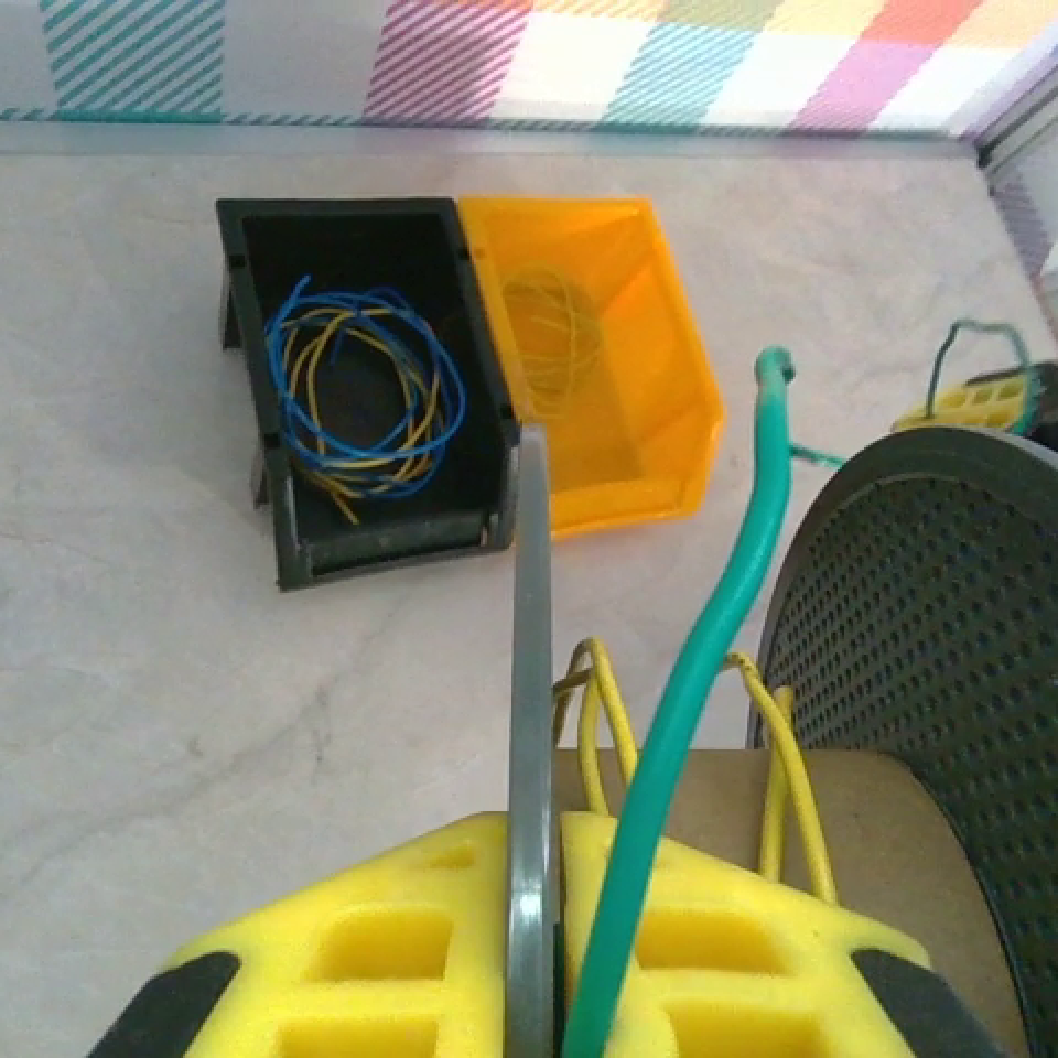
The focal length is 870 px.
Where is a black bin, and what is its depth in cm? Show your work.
Pixel: (358, 243)
Edge pixels: (334, 201), (405, 562)
Size in pixels = sqrt((405 - 334)^2 + (562 - 201)^2) = 368 px
True size: about 18.1 cm
Distance = focal length * true size / size in pixels = 870 * 18.1 / 368 = 42.8 cm
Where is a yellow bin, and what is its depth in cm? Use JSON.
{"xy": [602, 358], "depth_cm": 54.7}
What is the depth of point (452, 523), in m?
0.435
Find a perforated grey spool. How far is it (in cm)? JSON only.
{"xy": [984, 622], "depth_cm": 11.5}
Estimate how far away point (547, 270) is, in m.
0.516
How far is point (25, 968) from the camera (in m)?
0.355
